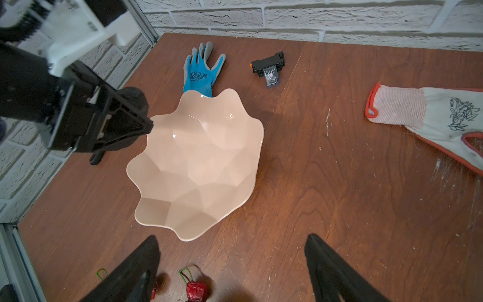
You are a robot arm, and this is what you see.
- Give the distance from the end effector fingertips to the small black relay located at (269, 68).
- Close to 13.9 in.
- Distance and direction, both horizontal and vertical, from the gripper's aim to the blue glove located at (201, 70)?
- Adjust 3.0 in to the left and 2.1 in up.
- Approach-axis distance from fingertips to the blue glove located at (201, 70), please.
- 16.9 in ahead.
- Where do I need to move, side to side and up and down, to be pointing at the white-and-orange glove located at (431, 115)?
- Approximately 11.4 in to the right and 0.6 in up.
- how far is the peach-pink fruit bowl located at (199, 161) away from the gripper tips
- It measures 10.3 in.
- How far is the dark bumpy avocado located at (136, 101) displaced sideways from the gripper fingers?
- Close to 4.6 in to the left.
- How far is the white-and-orange glove located at (431, 115) from where the picture was taken?
- The depth is 9.6 in.
- Wrist camera view: which way, up or down, to aim the gripper at the dark bumpy avocado located at (136, 101)?
- Shift up.
